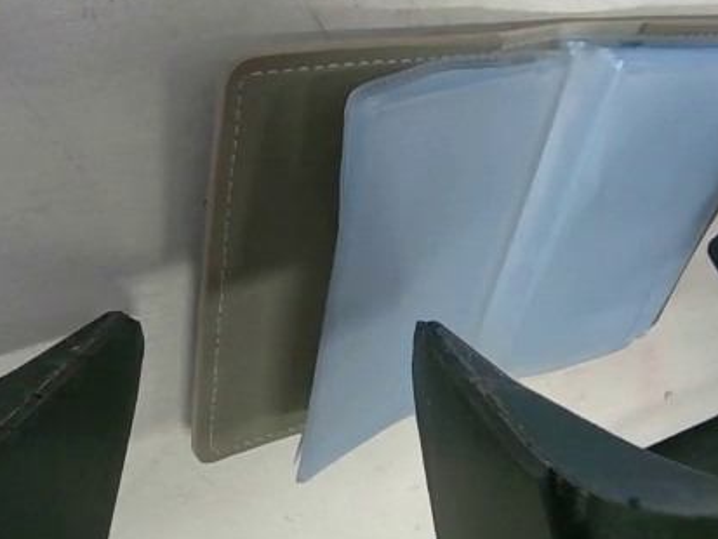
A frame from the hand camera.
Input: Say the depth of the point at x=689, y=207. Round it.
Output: Around 21 centimetres
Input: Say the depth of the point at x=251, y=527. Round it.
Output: Around 23 centimetres
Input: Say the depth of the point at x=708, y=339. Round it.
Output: Around 31 centimetres
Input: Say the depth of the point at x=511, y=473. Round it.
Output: Around 8 centimetres
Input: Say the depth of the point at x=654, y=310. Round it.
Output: Around 24 centimetres
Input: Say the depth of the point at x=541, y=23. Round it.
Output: Around 16 centimetres
